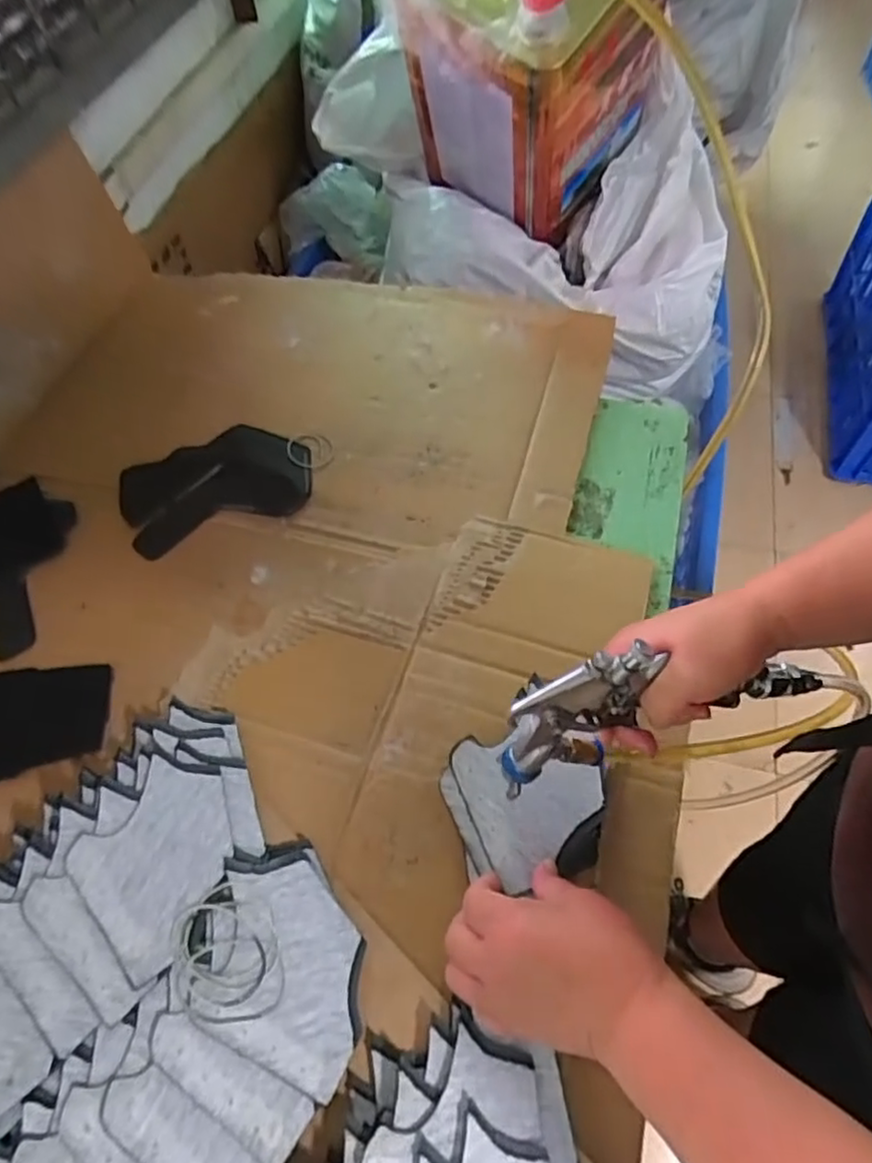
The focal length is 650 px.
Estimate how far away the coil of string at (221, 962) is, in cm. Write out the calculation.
Endpoints: (226, 880), (226, 1024)
Actual size: about 9.4 cm
Size in pixels = 1024 - 880 = 144 px
Depth = focal length * actual size / size in pixels = 650 * 9.4 / 144 = 42.4 cm
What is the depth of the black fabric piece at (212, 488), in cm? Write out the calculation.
Endpoints: (120, 516), (312, 453)
Actual size: about 20.3 cm
Size in pixels = sqrt((312 - 120)^2 + (516 - 453)^2) = 202 px
Depth = focal length * actual size / size in pixels = 650 * 20.3 / 202 = 65.3 cm
